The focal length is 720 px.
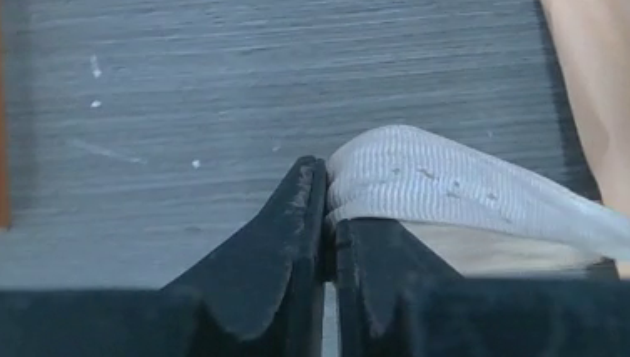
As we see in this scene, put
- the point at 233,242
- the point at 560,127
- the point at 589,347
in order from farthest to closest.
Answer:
the point at 560,127 > the point at 233,242 > the point at 589,347

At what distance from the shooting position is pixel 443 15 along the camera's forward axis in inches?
12.22

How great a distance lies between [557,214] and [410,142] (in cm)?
3.1

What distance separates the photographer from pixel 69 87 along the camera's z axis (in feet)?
1.097

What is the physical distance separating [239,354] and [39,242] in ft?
1.021

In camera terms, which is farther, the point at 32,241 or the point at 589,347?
the point at 32,241

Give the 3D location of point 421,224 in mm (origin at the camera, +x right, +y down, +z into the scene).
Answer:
(19, 8, 130)

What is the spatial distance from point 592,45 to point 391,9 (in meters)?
0.086

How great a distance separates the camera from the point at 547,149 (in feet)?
0.985

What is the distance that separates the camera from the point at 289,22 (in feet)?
1.052

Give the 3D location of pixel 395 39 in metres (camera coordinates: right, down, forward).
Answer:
(0.035, -0.062, 0.313)

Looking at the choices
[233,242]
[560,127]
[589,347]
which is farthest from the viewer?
[560,127]

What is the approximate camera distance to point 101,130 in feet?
1.085

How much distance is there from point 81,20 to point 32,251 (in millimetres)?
107

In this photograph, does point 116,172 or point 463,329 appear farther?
point 116,172

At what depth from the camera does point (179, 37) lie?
32.8 cm

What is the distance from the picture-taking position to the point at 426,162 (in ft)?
0.441

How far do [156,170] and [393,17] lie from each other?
0.412ft

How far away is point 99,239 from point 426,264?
25.8 cm

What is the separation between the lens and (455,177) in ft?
0.439

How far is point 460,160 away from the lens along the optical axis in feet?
0.445

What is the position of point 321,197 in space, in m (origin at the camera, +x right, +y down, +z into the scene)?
(0.001, 0.003, 0.131)

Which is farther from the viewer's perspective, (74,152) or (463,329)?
(74,152)
